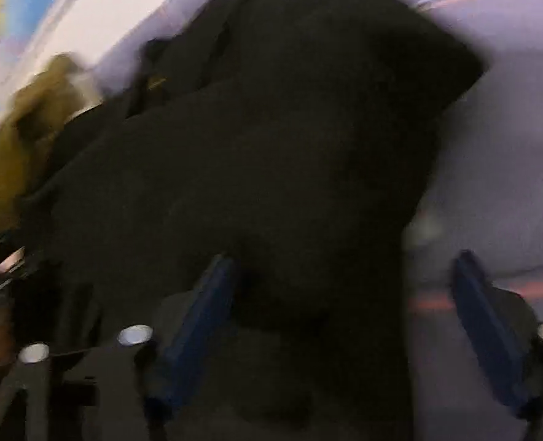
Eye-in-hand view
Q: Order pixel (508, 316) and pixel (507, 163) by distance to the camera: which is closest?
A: pixel (508, 316)
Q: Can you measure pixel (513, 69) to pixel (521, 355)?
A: 113 mm
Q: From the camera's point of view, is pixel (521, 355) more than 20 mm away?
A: yes
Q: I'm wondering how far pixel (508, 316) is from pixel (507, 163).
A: 63 mm
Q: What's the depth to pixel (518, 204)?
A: 103 mm
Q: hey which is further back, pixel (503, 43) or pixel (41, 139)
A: pixel (41, 139)
